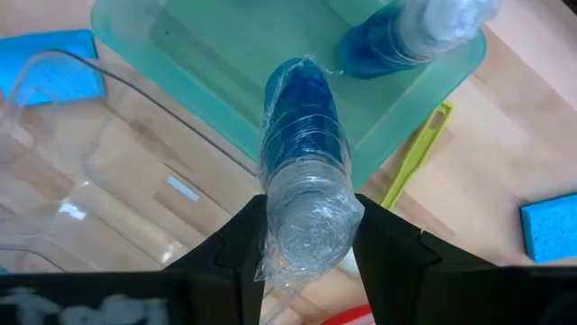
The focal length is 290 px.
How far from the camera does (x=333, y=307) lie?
355 mm

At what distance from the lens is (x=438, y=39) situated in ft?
0.42

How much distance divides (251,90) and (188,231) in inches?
7.06

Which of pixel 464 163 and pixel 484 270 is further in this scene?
pixel 464 163

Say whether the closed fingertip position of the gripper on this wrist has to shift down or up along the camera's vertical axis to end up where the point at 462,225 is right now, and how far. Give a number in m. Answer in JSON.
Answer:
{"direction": "down", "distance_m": 0.052}

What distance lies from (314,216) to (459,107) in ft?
0.87

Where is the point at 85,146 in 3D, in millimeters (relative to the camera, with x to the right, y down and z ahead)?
(-226, -16, 326)

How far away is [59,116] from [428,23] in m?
0.37

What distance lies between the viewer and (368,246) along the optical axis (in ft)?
0.28

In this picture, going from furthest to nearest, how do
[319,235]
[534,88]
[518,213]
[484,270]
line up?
[518,213] → [534,88] → [319,235] → [484,270]

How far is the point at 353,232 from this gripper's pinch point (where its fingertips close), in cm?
2.2

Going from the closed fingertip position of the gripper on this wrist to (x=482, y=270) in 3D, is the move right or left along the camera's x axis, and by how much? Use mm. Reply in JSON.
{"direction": "right", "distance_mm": 19}

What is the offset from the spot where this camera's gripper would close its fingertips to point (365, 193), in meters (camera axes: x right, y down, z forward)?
(0.074, 0.017, 0.206)

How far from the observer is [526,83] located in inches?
10.86

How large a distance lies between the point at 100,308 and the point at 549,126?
0.38 meters

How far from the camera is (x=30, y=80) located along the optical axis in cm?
29.8

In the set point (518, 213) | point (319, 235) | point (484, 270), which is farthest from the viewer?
point (518, 213)

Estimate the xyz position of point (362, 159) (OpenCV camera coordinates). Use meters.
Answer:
(0.074, -0.001, 0.287)

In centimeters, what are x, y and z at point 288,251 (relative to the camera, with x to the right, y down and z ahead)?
(0.1, 2.7, 8.8)

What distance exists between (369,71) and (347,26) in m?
0.08

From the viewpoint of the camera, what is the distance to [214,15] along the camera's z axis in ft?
0.92

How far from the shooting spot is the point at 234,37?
285 millimetres

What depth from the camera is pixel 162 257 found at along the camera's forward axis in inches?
14.00

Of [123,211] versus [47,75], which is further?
[123,211]

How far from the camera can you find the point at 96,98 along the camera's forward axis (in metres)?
0.31

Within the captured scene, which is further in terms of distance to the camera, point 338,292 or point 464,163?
point 338,292

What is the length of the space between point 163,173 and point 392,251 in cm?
30.4
